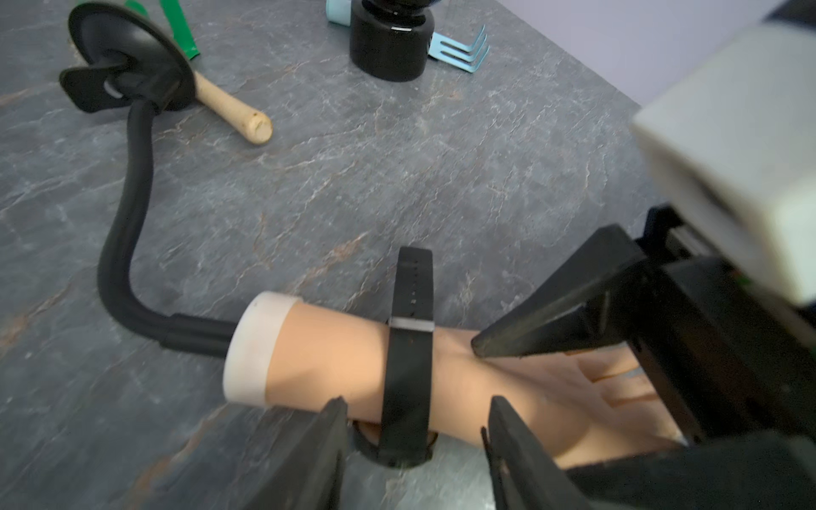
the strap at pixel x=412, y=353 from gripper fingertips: 2.6 cm
